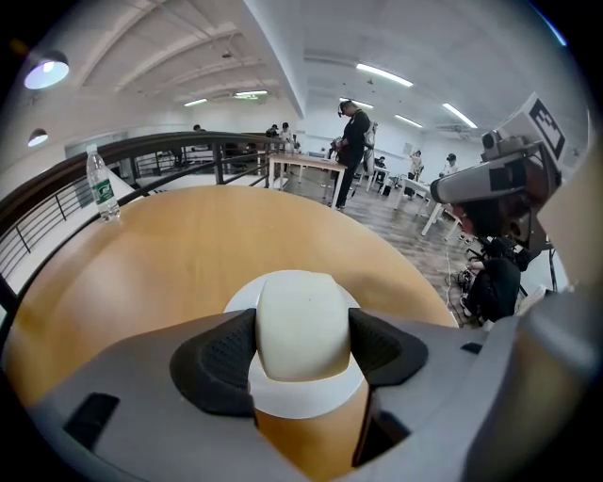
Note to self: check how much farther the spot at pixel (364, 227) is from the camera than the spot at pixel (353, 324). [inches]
10.6 inches more distance.

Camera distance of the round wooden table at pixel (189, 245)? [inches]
It's 8.5 inches away.

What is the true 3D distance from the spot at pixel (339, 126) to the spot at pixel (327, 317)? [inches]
Close to 271.8 inches.

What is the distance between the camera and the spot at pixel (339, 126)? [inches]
Maybe 191.6 inches.

